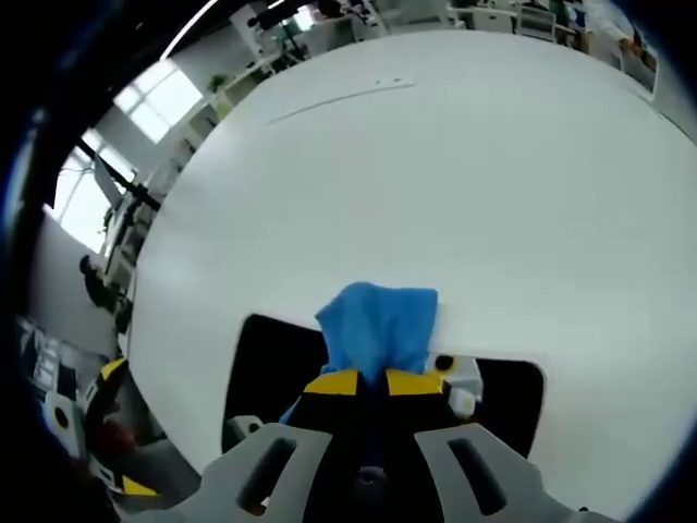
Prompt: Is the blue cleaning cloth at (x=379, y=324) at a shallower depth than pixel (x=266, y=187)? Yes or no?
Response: yes

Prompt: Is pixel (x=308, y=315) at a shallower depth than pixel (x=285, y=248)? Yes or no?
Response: yes

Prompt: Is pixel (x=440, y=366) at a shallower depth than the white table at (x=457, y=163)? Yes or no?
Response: yes

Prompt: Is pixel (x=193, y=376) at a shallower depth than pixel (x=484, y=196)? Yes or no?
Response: no

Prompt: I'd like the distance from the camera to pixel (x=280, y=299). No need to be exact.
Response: 0.18 m

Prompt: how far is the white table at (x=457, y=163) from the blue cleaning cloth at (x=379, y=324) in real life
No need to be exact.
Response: 0.16 m

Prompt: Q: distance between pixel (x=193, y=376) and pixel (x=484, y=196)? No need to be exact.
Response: 0.34 m

